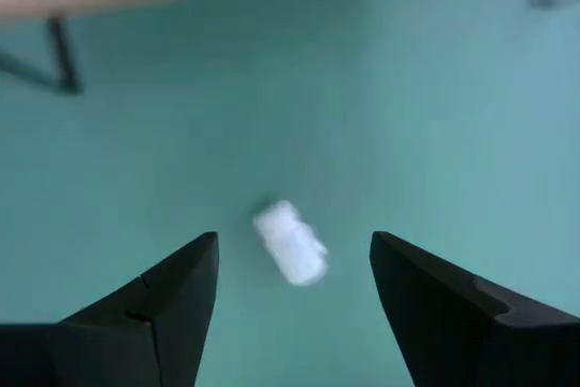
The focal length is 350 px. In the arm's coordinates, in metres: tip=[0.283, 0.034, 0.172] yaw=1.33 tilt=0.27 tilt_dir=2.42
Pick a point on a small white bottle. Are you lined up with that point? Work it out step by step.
Small white bottle: pixel (290, 242)
Where the gripper would land: (254, 188)
Error right in the picture ≈ 0.030 m
Error up in the picture ≈ -0.046 m
Picture right, in the arm's axes = (cos(yaw), sin(yaw)) = (cos(1.33), sin(1.33)) = (0.238, 0.971)
Picture up, in the arm's axes = (-sin(yaw), cos(yaw)) = (-0.971, 0.238)
Move = error right × picture right + error up × picture up = 0.030 × (0.238, 0.971) + (-0.046) × (-0.971, 0.238) = (0.052, 0.018) m
Goal = tip + move = (0.283, 0.034) + (0.052, 0.018) = (0.335, 0.052) m
Distance to move = √(0.052² + 0.018²) = 0.055 m
Lined up (within 0.02 m)? 0.055 ≥ 0.02, so no
